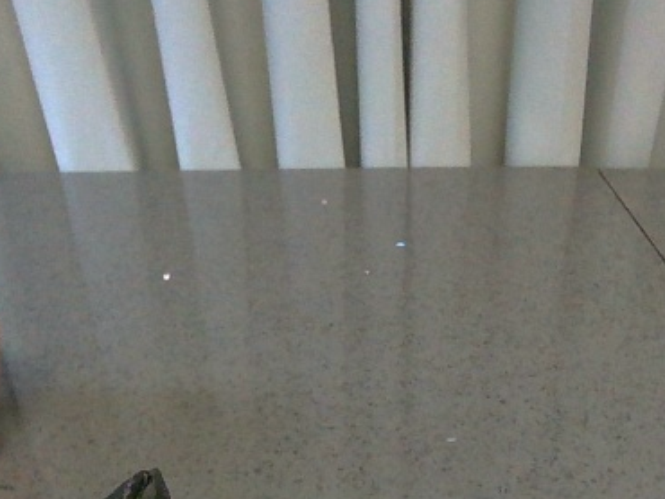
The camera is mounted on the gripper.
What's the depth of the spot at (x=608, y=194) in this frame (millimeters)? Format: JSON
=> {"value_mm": 627}
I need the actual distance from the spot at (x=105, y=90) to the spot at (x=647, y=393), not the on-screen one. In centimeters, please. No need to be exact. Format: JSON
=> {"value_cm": 56}
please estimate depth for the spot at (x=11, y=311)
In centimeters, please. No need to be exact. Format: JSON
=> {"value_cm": 49}
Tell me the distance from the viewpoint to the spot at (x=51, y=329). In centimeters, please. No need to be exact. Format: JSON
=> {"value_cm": 46}
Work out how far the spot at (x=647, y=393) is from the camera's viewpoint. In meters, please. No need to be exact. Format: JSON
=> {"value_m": 0.36}
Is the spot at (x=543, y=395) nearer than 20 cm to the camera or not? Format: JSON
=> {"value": false}
